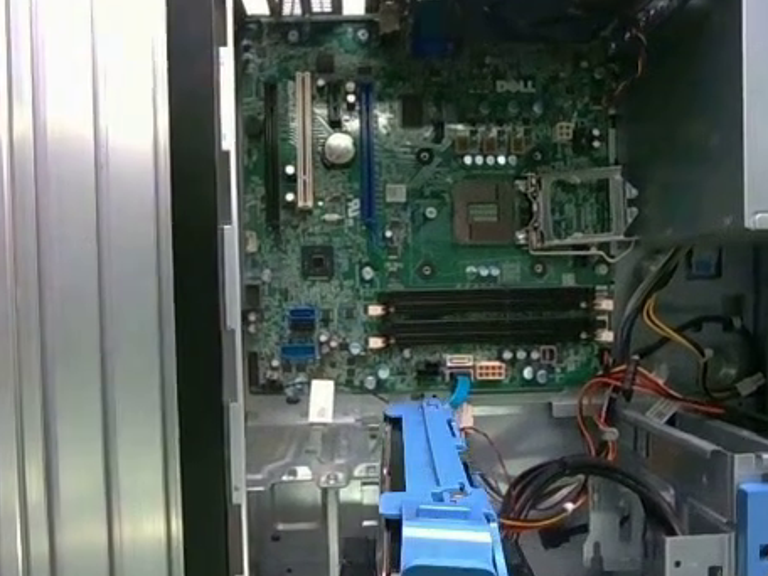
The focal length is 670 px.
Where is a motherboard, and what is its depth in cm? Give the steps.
Pixel: (438, 211)
Edge pixels: (435, 55), (440, 386)
Apparent size = √((440 - 435)² + (386 - 55)²) = 331 px
Physical size ≈ 21.8 cm
Distance from the camera = focal length × physical size / apparent size = 670 × 21.8 / 331 = 44.1 cm
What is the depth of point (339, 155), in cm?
42.8
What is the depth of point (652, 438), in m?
0.394
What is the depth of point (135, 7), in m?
0.440
